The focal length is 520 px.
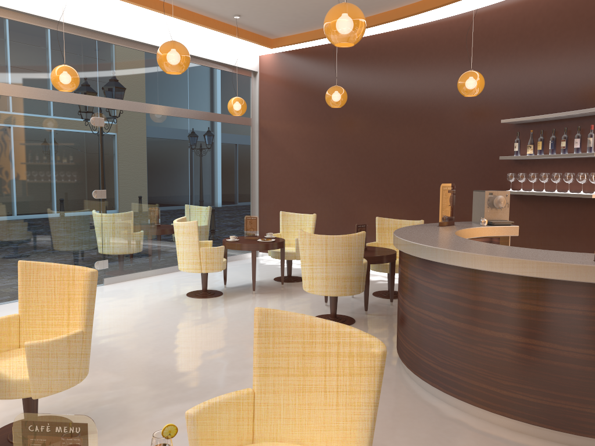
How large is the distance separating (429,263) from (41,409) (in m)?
2.84

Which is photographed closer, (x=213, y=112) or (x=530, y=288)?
(x=530, y=288)

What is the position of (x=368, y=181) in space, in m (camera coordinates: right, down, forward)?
(1.15, -0.67, 8.37)

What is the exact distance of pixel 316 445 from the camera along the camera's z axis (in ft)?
6.96

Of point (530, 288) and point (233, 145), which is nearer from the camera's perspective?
point (530, 288)

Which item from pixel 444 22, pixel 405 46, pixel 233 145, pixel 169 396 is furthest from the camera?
pixel 233 145

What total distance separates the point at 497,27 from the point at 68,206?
19.8ft

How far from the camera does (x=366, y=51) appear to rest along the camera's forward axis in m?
8.23

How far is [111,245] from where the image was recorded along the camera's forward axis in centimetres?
741

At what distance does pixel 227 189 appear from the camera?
9.26 m

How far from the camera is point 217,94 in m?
8.92

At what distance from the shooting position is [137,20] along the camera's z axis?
7.43m

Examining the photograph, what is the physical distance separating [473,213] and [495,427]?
2.61 m

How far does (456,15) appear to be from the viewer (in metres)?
7.09

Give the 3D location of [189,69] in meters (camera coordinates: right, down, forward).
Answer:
(-1.75, -2.50, 8.38)

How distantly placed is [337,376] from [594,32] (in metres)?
5.21

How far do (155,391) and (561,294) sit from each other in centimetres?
280

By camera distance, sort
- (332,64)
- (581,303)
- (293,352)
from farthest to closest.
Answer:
1. (332,64)
2. (581,303)
3. (293,352)

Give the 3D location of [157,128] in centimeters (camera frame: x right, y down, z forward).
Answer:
(-216, -146, 793)

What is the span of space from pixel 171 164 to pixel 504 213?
5.14m

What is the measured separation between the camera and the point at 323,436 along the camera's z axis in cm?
210

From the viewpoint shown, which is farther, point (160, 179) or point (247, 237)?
point (160, 179)

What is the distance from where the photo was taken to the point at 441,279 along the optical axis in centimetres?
355
